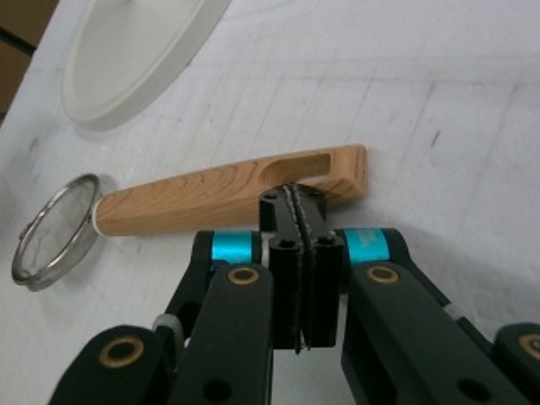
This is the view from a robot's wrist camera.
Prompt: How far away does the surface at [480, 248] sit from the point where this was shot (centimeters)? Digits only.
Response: 8.3

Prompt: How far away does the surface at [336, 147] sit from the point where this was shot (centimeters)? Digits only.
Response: 10.4

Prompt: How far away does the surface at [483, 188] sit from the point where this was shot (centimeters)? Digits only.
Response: 8.6

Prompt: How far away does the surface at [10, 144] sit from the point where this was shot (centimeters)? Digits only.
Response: 39.0

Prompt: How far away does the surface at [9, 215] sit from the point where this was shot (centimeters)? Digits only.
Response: 31.3

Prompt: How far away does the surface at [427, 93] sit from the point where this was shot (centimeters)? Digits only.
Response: 10.2

